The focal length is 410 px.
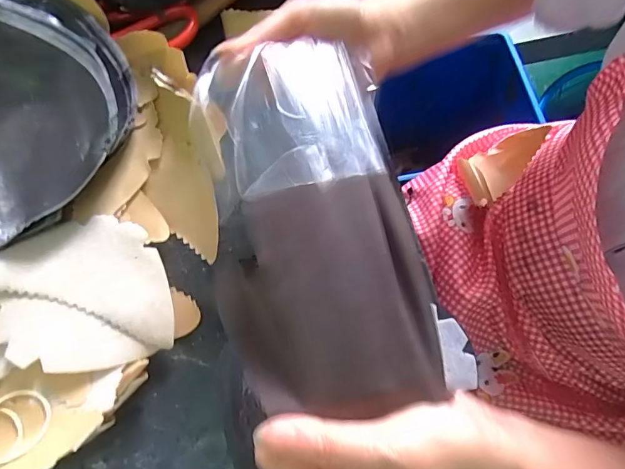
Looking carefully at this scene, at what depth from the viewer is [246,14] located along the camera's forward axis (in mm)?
392

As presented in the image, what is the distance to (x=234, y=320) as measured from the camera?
9.78 inches

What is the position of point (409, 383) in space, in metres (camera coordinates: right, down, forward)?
(0.046, 0.071, 0.195)

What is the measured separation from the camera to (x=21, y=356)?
0.29m

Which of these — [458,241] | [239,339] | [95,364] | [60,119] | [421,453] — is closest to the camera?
[421,453]

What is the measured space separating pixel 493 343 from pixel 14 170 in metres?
0.44

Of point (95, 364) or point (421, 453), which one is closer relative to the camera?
point (421, 453)

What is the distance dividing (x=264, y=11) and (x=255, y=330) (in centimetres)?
31.4

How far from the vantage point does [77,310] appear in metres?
0.30

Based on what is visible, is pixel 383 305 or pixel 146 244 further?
pixel 146 244

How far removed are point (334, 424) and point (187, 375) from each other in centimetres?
15.5

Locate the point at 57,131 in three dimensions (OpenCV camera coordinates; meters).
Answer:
(-0.194, -0.078, 0.317)

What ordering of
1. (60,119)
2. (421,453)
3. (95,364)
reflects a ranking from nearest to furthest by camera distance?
(421,453) < (95,364) < (60,119)

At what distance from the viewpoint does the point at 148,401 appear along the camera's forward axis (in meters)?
0.30

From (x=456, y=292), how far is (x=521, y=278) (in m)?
0.06

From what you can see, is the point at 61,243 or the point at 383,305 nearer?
the point at 383,305

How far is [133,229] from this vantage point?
0.32 metres

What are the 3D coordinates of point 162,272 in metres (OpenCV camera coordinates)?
(-0.112, 0.029, 0.309)

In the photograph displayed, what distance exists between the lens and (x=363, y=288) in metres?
0.20

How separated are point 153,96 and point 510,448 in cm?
34.5

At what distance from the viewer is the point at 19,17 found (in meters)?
0.32

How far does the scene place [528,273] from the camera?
36.9cm

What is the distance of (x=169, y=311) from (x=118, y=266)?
0.05 m
